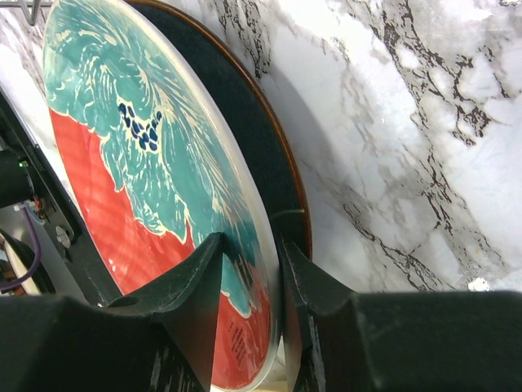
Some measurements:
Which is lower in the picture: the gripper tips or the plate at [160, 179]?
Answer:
The gripper tips.
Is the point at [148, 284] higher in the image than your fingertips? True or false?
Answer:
False.
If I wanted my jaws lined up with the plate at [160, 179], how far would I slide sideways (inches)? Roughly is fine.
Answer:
2 inches to the left.
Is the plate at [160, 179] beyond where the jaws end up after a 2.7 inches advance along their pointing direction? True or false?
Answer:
False.
